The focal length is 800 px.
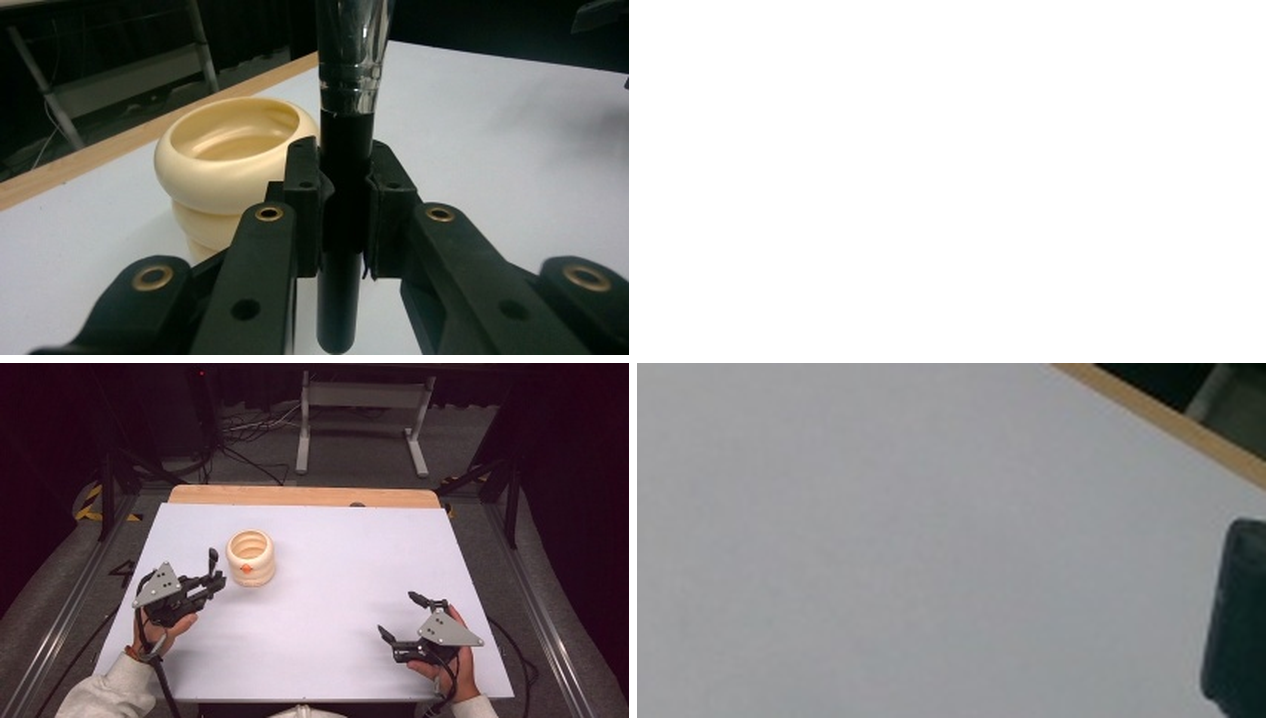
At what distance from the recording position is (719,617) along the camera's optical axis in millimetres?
212

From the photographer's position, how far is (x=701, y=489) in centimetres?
25.1

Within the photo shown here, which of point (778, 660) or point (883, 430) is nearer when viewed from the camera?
point (778, 660)

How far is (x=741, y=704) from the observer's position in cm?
19.3

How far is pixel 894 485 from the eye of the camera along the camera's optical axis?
0.990ft

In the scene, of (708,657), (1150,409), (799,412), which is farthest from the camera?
(1150,409)

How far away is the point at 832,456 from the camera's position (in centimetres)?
30.0

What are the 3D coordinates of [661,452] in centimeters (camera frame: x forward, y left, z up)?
(25.8, 9.9, 3.0)

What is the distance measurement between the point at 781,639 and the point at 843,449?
0.11 metres

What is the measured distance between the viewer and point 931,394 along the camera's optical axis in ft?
1.23

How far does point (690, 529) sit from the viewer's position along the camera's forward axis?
234 mm

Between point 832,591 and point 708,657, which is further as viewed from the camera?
point 832,591

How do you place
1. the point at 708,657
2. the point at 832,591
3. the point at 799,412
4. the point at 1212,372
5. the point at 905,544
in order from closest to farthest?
the point at 708,657 < the point at 832,591 < the point at 905,544 < the point at 799,412 < the point at 1212,372

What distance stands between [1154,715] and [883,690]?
0.286ft

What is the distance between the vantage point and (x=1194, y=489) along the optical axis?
40.2cm

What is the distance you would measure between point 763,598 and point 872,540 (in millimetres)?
54

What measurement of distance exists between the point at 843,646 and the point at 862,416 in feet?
0.45

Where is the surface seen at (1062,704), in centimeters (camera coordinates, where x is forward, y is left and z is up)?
(24.4, -3.1, -4.7)

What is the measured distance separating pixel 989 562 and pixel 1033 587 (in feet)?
0.06

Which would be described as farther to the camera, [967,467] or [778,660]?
[967,467]

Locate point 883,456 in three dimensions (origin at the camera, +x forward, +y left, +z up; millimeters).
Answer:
(315, 27, 33)

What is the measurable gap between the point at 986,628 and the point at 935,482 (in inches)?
3.10

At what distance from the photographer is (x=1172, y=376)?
1.71 meters
